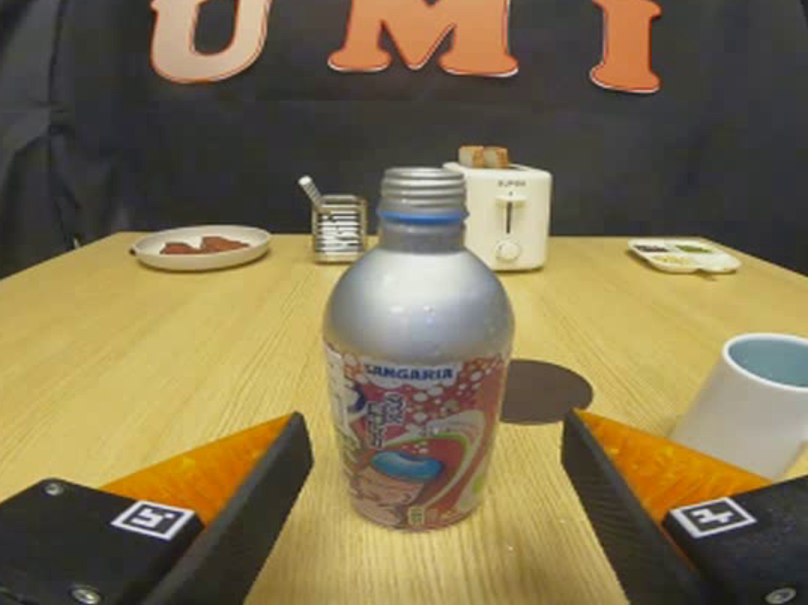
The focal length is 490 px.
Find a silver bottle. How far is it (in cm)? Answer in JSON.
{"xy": [416, 367], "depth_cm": 15.5}
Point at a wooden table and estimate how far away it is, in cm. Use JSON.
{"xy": [81, 367], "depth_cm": 31.1}
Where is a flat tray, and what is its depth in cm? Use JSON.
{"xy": [684, 255], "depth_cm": 68.0}
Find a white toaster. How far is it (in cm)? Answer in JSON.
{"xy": [502, 212], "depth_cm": 61.9}
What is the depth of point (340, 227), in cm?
64.9
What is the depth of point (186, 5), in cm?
80.0
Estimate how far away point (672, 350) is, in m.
0.378
